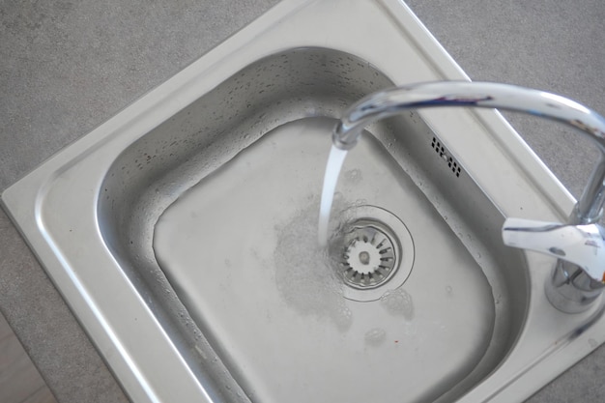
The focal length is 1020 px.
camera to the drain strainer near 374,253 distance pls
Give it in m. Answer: 1.204
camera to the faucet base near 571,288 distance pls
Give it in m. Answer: 0.998
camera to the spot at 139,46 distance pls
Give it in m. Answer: 1.157
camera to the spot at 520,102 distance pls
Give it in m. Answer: 0.842
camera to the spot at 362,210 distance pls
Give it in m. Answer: 1.213
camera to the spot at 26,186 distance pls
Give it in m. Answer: 1.099
